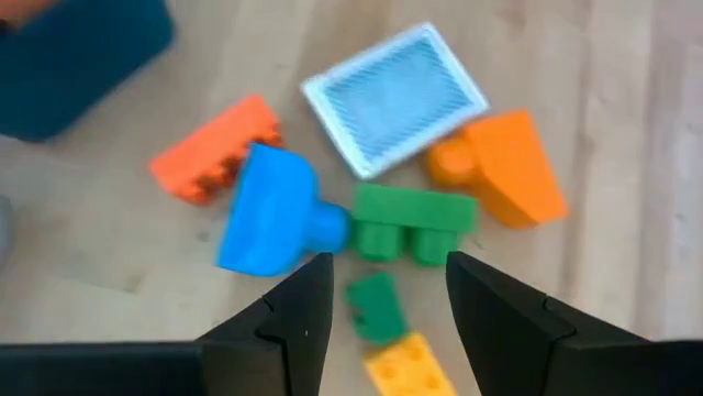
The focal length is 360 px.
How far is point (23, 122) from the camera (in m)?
0.178
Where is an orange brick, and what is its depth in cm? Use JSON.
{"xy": [214, 160], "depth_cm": 17.5}
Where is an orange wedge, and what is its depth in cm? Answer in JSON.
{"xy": [505, 165], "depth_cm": 18.9}
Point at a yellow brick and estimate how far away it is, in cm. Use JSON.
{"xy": [412, 369], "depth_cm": 17.3}
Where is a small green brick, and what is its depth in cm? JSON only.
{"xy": [376, 308], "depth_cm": 16.8}
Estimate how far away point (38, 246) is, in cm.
18.7
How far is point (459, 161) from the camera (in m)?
0.192
